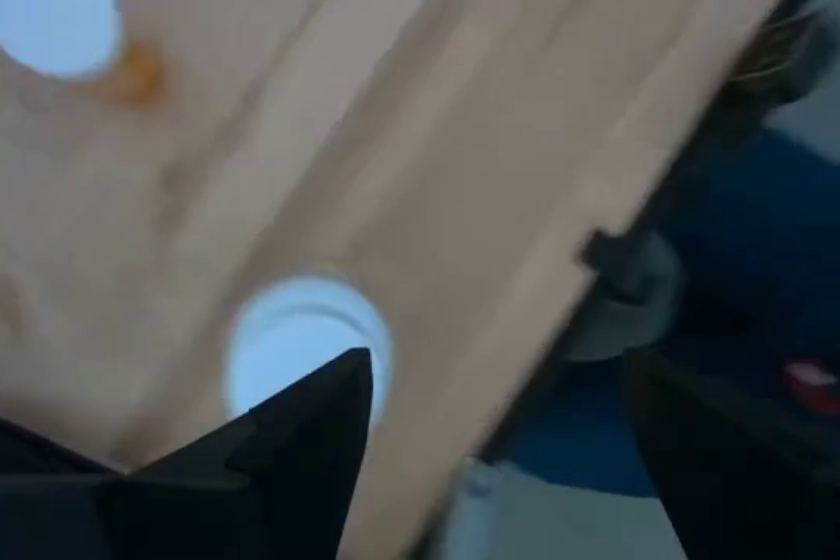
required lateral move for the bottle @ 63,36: Left.
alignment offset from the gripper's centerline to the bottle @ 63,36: 0.158 m left, 0.079 m up.
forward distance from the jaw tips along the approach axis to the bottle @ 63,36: 0.112 m.
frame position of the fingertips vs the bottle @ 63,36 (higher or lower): Lower.
